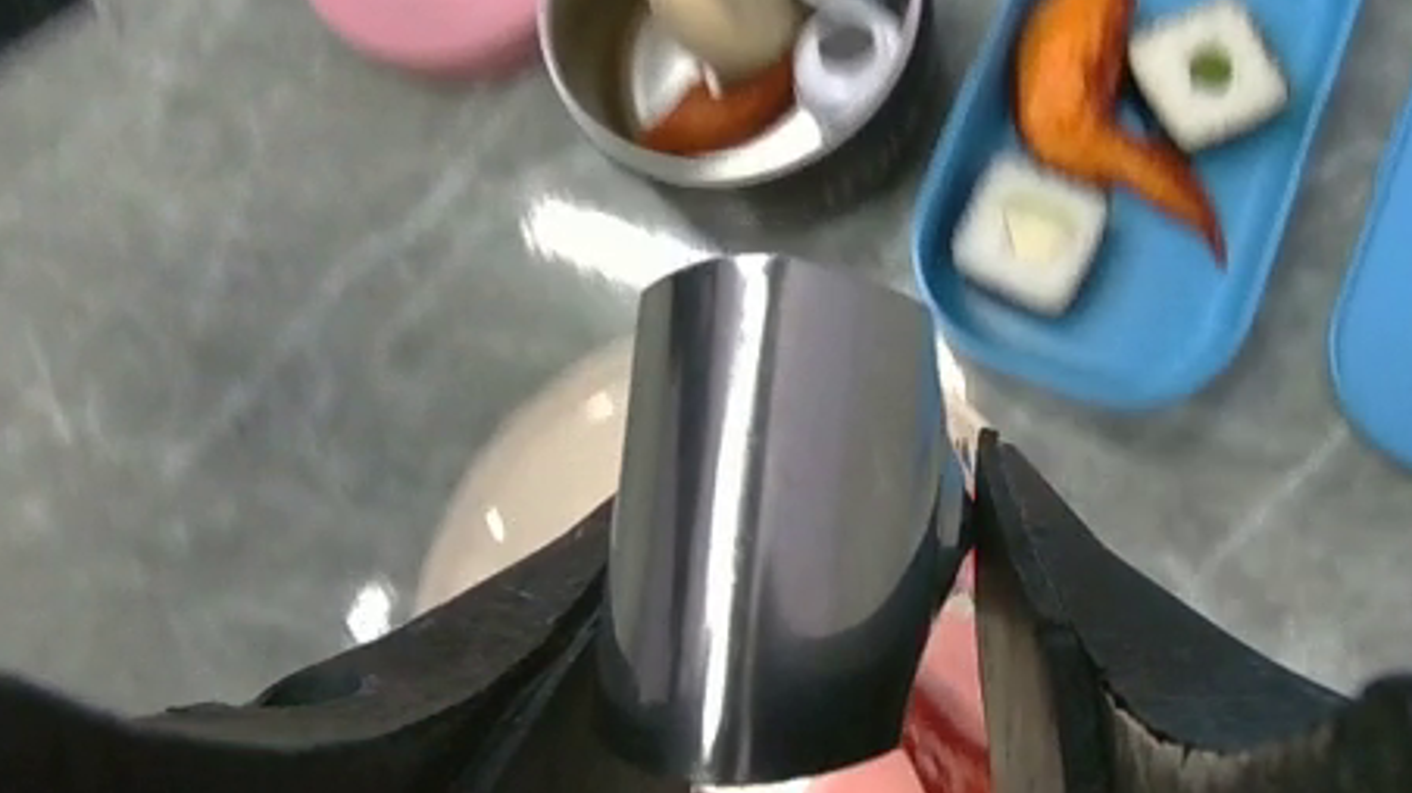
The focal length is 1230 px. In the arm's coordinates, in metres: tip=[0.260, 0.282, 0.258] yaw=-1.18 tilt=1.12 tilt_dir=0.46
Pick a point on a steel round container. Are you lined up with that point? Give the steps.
Steel round container: pixel (813, 160)
Going straight down, the gripper lands at: (844, 470)
Gap right in the image ≈ -0.047 m
Gap up in the image ≈ 0.109 m
Image right, in the arm's axes = (cos(yaw), sin(yaw)) = (cos(-1.18), sin(-1.18)) = (0.381, -0.925)
Image up, in the arm's axes = (-sin(yaw), cos(yaw)) = (0.925, 0.381)
Move = gap right * image right + gap up * image up = -0.047 * (0.381, -0.925) + 0.109 * (0.925, 0.381) = (0.083, 0.085) m
New position = tip + move = (0.260, 0.282) + (0.083, 0.085) = (0.343, 0.367) m
Length of the move = sqrt(0.083^2 + 0.085^2) = 0.119 m
Lined up (within 0.02 m)? 0.119 >= 0.02, so no
